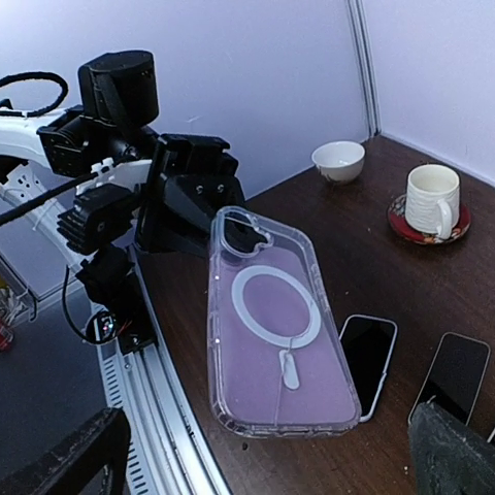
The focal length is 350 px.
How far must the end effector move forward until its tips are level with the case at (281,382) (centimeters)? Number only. 5.5
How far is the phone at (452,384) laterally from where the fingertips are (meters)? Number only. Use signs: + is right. 0.231
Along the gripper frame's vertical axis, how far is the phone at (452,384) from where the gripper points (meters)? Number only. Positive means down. 0.218
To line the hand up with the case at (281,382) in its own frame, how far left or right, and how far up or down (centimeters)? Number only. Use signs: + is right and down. [0.6, 3.5]
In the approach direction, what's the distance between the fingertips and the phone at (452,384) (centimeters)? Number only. 20.6
